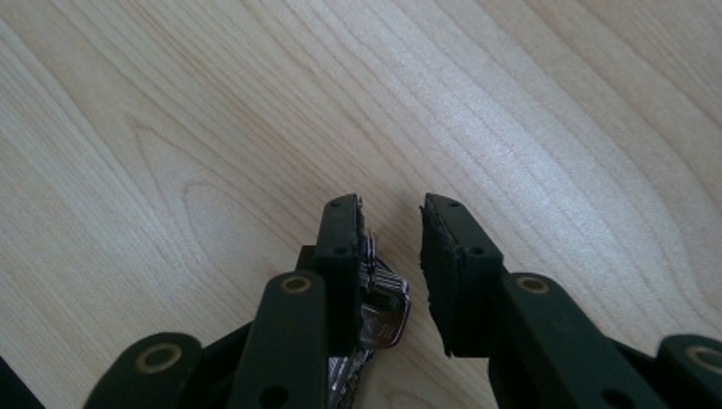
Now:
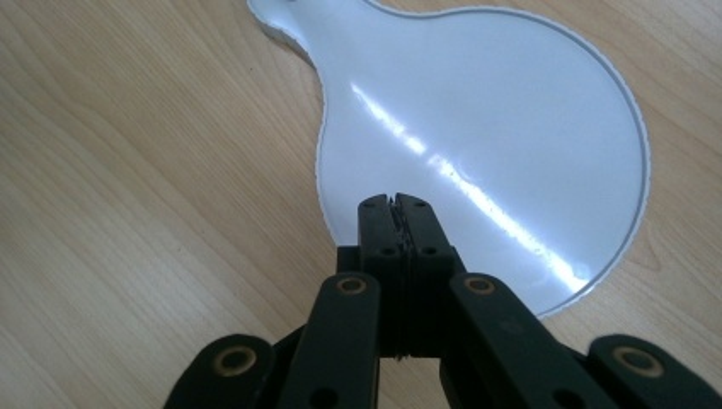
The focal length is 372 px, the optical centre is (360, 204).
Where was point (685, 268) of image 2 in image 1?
out of view
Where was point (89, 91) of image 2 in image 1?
out of view
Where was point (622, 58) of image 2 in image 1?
out of view
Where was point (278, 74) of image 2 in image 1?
out of view
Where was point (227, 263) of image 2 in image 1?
out of view
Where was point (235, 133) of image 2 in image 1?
out of view
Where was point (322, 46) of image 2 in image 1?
out of view
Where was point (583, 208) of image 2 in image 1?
out of view
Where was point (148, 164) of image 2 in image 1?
out of view
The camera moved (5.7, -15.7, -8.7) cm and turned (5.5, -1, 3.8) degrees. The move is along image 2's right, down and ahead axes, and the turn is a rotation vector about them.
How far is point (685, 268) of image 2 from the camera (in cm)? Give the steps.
Match in image 1: out of view, so can't triangulate
Estimated depth ≈ 19.1 cm
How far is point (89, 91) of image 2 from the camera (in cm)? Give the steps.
Match in image 1: out of view, so can't triangulate
Estimated depth ≈ 23.3 cm
